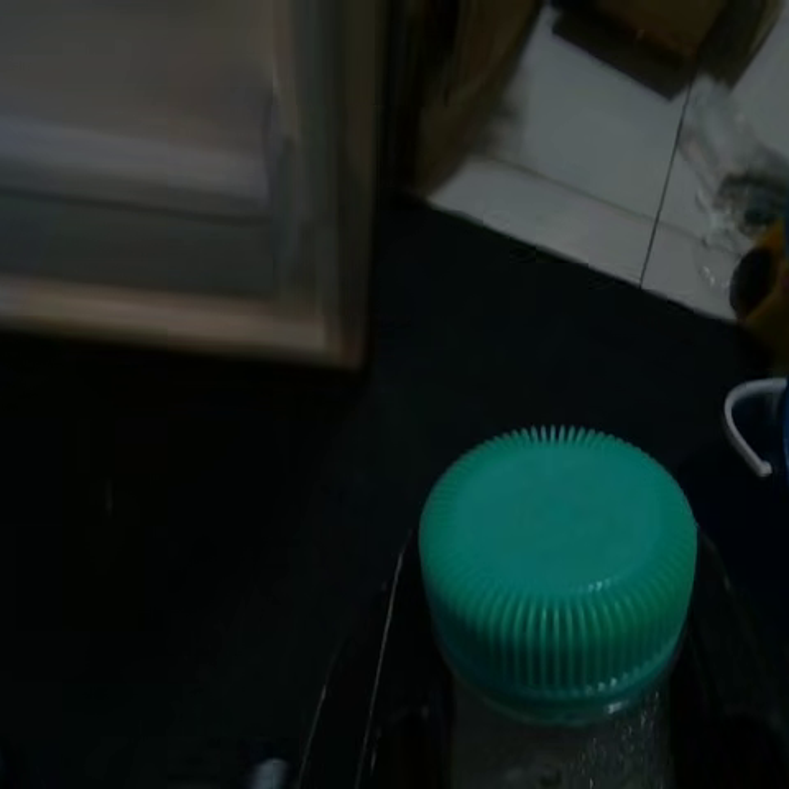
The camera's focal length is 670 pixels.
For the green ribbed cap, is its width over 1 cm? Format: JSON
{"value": true}
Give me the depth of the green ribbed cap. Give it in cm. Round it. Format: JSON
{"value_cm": 7}
